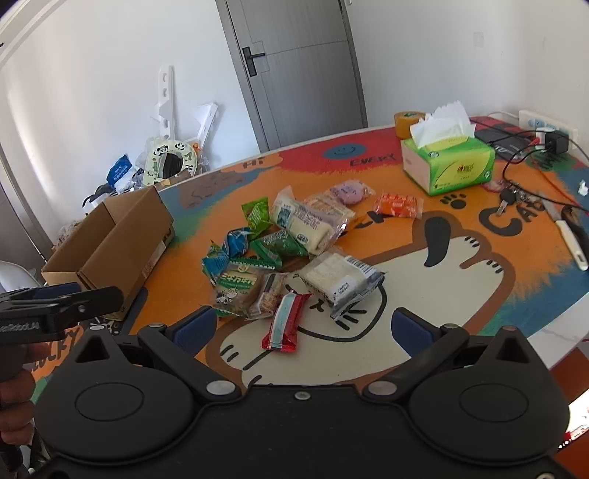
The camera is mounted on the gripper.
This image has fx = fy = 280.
[request] In the frame, which way do you look from the white sandwich pack at <342, 280> to find the orange packet: down or up?
[reply] up
[request] can you tell me if the green tissue box at <447, 162> is down or up from the open cardboard box at <125, 236> in the picture?
[reply] up
[request] The white sandwich pack at <342, 280> doesn't move. Which way, right or left, does the green tissue box at <447, 162> need to travel in the image to reach it?
[reply] left
[request] Is the orange packet to the left or right of the long bread pack at <306, 221> in the image?
[reply] right
[request] Taking the orange packet as the fixed target, in which direction, right or left, must the open cardboard box at <125, 236> travel within the frame?
[reply] right
[request] Does the orange packet come in narrower than 16 millimetres?
[reply] no
